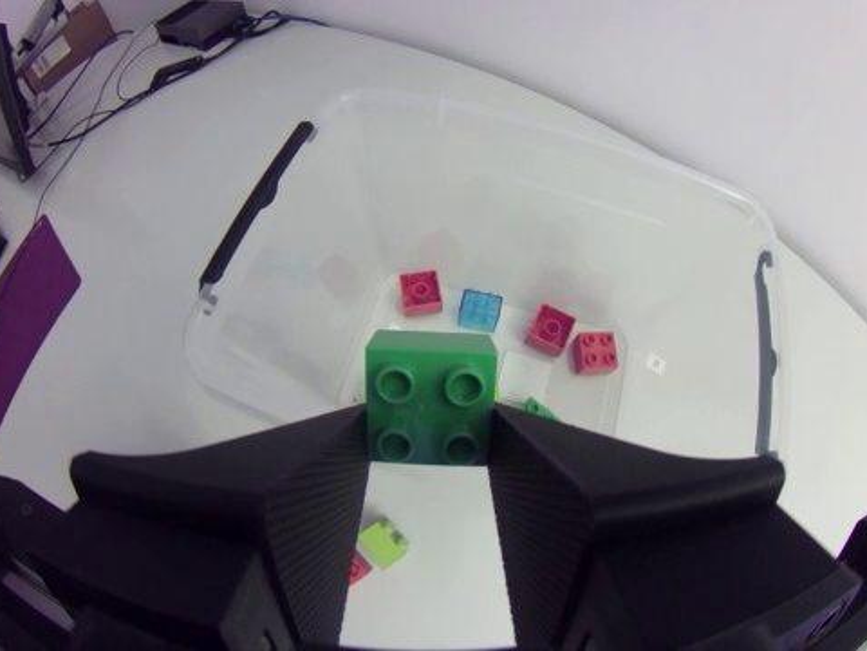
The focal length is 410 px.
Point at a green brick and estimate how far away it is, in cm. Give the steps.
Position in the image: (432, 369)
Endpoints: (367, 397), (492, 397)
Size in the image = 492 − 367 = 125 px
Actual size ≈ 3.0 cm
Distance = focal length × actual size / size in the image = 410 × 3.0 / 125 = 9.8 cm
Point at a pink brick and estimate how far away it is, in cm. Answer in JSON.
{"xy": [596, 353], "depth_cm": 31.2}
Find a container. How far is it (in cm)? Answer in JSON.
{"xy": [551, 217], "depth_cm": 25.5}
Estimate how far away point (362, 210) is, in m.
0.29
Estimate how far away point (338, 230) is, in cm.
26.6
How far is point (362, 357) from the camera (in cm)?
33.9
